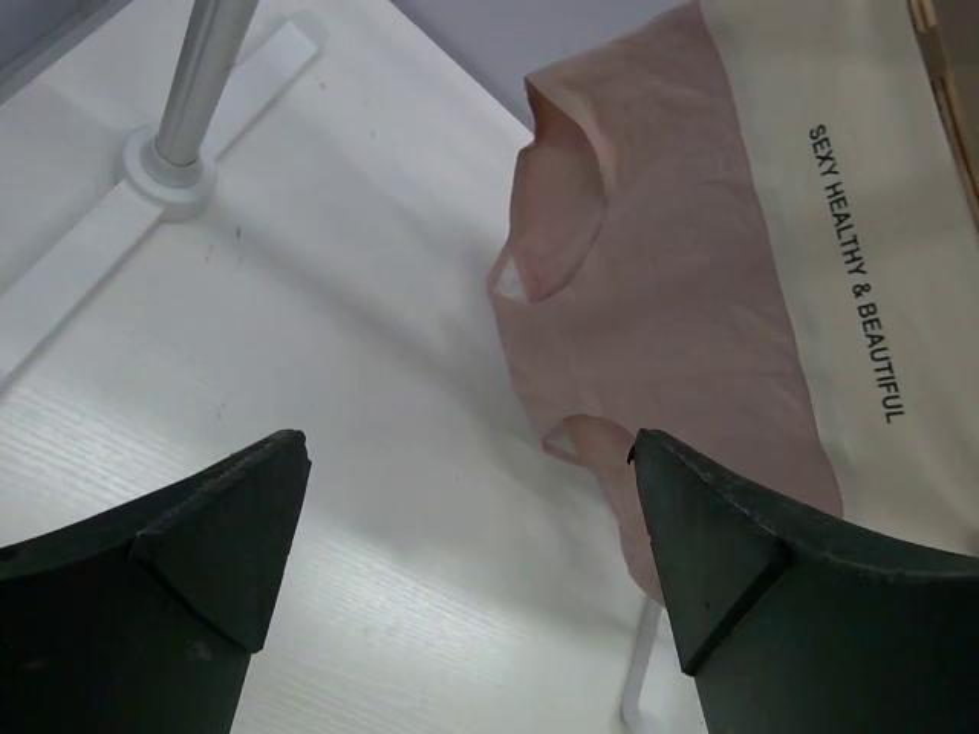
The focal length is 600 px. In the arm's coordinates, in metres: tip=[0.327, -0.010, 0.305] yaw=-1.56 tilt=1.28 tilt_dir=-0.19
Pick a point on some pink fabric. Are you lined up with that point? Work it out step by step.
Pink fabric: at (637, 294)
Going straight down, the gripper lands at: (235, 528)
Error right in the picture ~ 0.162 m
Error up in the picture ~ 0.122 m
Picture right, in the arm's axes = (cos(yaw), sin(yaw)) = (cos(-1.56), sin(-1.56)) = (0.011, -1.000)
Picture up, in the arm's axes = (-sin(yaw), cos(yaw)) = (1.000, 0.011)
Move = error right * picture right + error up * picture up = 0.162 * (0.011, -1.000) + 0.122 * (1.000, 0.011) = (0.124, -0.161) m
Goal = tip + move = (0.327, -0.010) + (0.124, -0.161) = (0.451, -0.171) m
Length of the move = sqrt(0.124**2 + (-0.161)**2) = 0.203 m
Lined up (within 0.02 m)? 0.203 >= 0.02, so no
